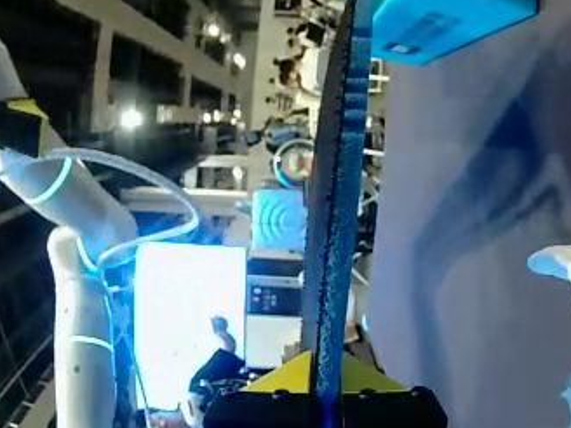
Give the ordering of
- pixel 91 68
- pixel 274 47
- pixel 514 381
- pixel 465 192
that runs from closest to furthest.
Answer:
pixel 514 381 → pixel 465 192 → pixel 91 68 → pixel 274 47

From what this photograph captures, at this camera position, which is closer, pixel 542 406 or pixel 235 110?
pixel 542 406

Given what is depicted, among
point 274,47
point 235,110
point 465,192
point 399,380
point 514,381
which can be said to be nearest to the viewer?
point 514,381

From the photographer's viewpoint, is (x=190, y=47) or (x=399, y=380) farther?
(x=190, y=47)

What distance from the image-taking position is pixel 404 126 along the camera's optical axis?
2.326 ft

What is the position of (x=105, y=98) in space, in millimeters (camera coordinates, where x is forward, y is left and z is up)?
(5761, 3257, 2043)

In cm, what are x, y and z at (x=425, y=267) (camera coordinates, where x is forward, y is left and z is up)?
(57.1, -23.1, -8.8)

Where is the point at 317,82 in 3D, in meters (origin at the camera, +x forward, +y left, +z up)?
(3.413, -0.295, 1.286)

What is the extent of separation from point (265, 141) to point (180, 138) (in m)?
4.174

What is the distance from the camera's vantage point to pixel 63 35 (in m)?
4.426

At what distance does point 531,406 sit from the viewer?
0.835 ft

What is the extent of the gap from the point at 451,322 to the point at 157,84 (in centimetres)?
774.1

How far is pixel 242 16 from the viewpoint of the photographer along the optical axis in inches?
270.35

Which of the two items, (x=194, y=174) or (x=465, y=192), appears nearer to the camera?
(x=465, y=192)

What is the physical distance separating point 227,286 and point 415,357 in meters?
1.420

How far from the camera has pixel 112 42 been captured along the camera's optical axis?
5.579 metres

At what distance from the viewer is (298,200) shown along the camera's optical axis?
317.1 centimetres

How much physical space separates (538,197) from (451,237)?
200mm

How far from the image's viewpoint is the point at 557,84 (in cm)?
24.8

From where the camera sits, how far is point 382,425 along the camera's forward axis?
0.073 m

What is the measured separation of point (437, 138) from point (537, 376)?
1.295ft

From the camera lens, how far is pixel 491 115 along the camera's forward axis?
1.221 feet

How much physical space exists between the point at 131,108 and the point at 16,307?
13.804 ft
